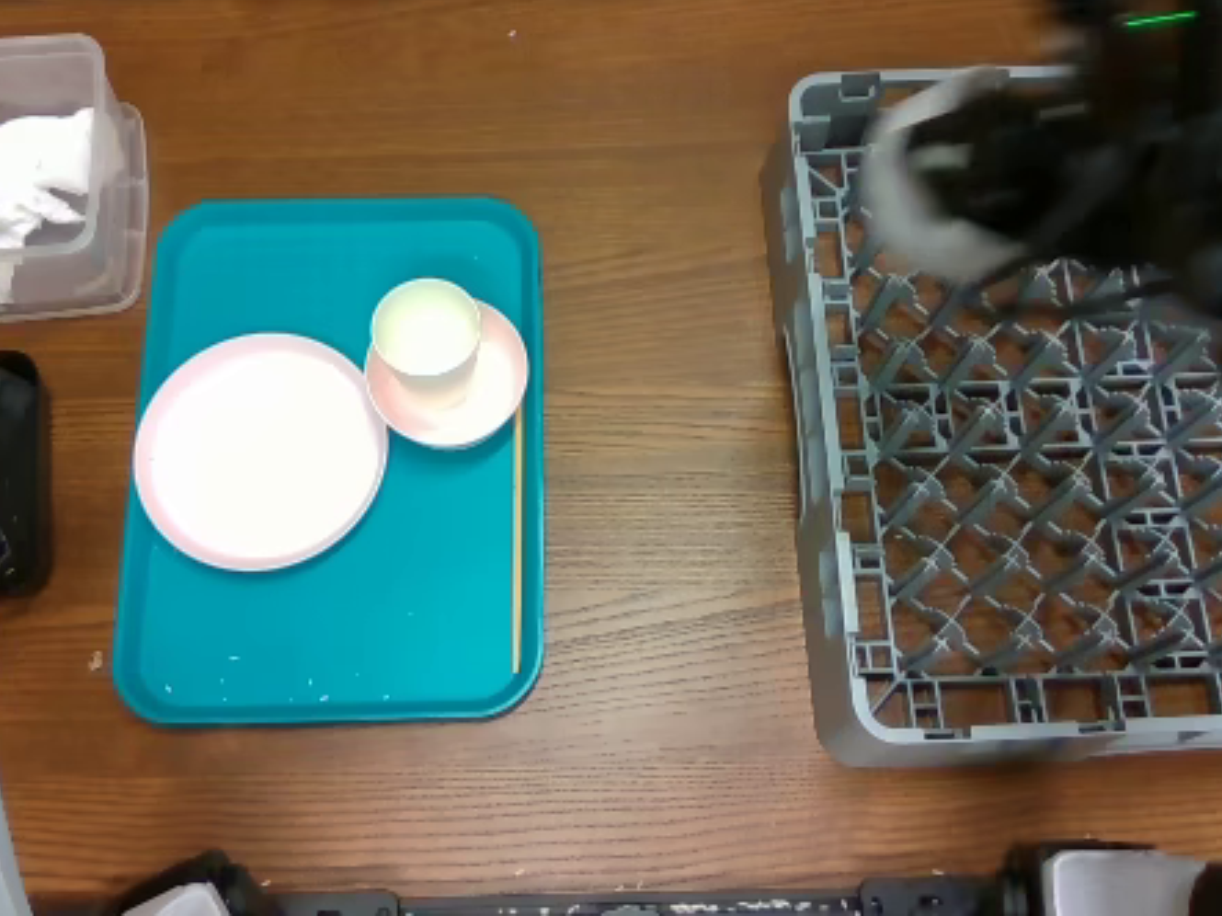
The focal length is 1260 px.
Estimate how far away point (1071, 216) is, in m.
0.560
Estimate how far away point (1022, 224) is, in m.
0.590
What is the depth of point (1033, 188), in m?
0.574
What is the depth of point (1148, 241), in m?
0.530
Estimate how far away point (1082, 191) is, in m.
0.552
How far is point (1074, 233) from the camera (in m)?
0.564
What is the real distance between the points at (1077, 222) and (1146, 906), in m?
0.311
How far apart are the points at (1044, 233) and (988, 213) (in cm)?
2.9
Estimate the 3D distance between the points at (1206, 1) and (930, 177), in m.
0.176
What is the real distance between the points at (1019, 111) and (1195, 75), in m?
0.083
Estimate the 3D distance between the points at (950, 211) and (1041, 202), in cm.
4.0
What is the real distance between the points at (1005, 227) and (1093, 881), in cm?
32.8
